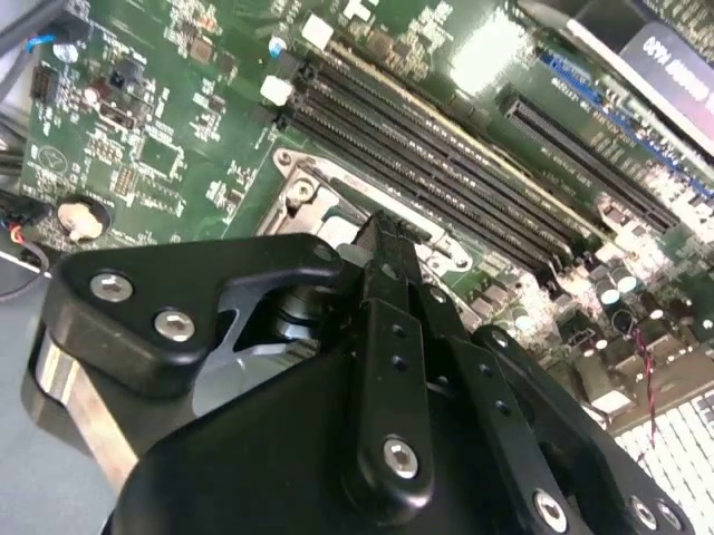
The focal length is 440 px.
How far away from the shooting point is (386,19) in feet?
0.487

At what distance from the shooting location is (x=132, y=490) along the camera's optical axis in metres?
0.051

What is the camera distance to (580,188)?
0.182 meters

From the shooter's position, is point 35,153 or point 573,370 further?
point 573,370

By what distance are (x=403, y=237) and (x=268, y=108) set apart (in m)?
0.065

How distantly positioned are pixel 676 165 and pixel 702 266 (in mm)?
60

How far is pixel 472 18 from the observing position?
5.76 inches

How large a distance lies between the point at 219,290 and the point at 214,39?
0.115 meters

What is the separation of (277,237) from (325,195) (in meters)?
0.080

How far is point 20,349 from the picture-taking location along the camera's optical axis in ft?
0.634

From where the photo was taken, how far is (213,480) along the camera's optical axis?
55mm

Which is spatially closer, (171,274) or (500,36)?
(171,274)

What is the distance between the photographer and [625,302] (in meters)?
0.216

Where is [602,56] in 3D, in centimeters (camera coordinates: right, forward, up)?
(5.1, 9.0, 4.3)

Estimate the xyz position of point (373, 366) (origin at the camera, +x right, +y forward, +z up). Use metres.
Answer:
(0.003, 0.078, -0.018)

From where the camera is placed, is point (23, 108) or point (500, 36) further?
point (23, 108)

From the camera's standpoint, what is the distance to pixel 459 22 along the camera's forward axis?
148mm

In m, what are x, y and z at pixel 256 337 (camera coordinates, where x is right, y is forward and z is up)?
(-0.023, 0.105, -0.017)

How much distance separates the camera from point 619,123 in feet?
0.532

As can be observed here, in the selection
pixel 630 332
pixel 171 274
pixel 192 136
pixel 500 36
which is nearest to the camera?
pixel 171 274

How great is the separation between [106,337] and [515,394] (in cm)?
8.7

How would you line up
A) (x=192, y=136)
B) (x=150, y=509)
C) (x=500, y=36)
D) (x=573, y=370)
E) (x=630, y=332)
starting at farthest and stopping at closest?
1. (x=573, y=370)
2. (x=630, y=332)
3. (x=192, y=136)
4. (x=500, y=36)
5. (x=150, y=509)

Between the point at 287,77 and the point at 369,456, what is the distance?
0.126 m
